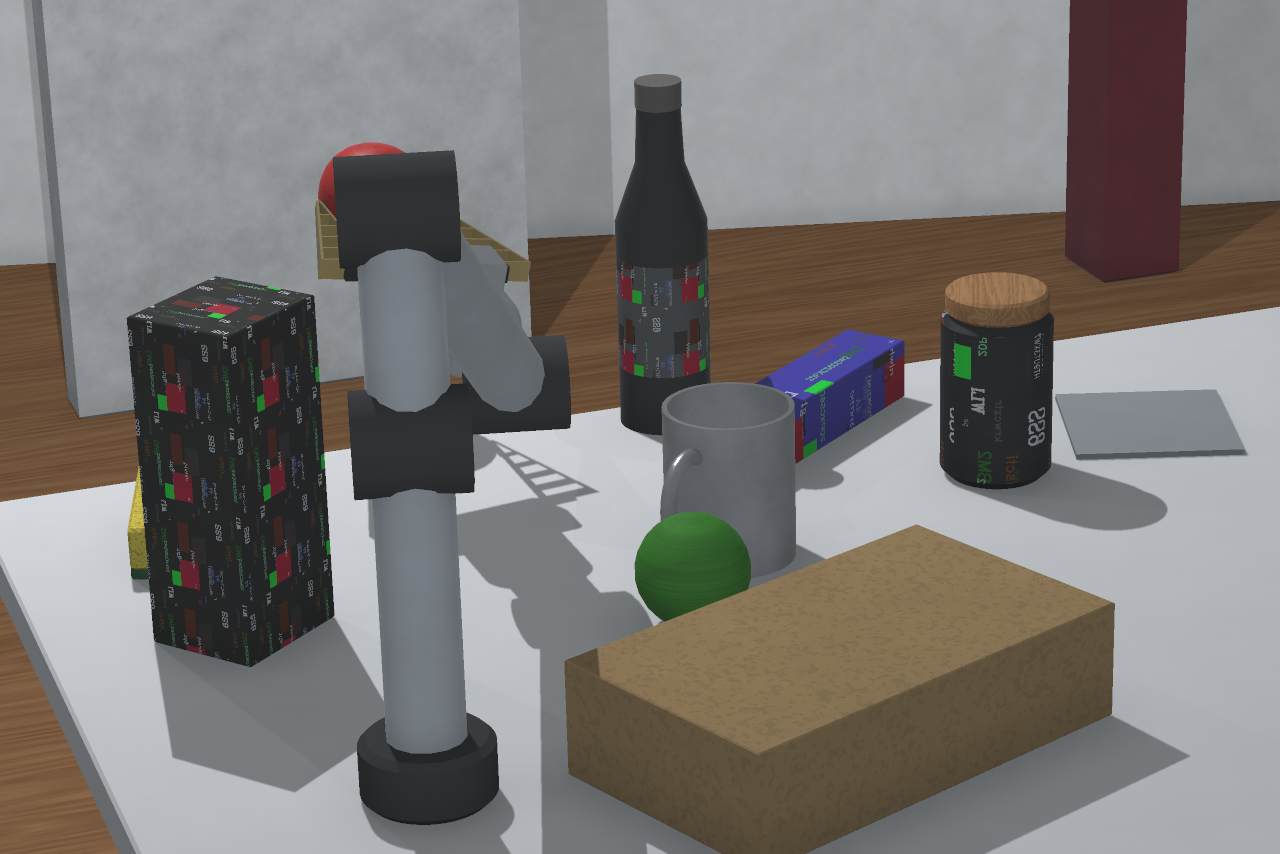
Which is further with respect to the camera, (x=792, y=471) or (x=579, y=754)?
(x=792, y=471)

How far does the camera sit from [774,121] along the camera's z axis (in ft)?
15.708

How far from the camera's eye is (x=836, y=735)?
1.747 metres

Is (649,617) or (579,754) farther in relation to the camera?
(649,617)

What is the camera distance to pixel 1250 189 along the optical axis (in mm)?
4881

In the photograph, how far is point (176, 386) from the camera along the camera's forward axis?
1934mm

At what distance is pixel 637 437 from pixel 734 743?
0.582m

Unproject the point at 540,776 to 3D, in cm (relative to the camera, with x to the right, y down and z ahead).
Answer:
(-5.2, 18.3, 184.2)

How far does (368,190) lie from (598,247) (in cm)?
307.1

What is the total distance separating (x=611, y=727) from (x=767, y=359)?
101.18 inches

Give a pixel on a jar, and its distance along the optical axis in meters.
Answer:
(996, 380), 2.156 meters

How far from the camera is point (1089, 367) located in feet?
7.823

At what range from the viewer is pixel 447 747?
179.5 cm

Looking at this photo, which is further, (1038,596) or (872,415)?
(872,415)

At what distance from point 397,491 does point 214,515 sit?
242mm

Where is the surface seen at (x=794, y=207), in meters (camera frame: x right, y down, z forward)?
(0.213, -0.302, 4.835)

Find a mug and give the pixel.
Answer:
(734, 464)

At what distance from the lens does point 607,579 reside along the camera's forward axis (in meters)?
2.076

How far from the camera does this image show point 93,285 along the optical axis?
416.9 centimetres
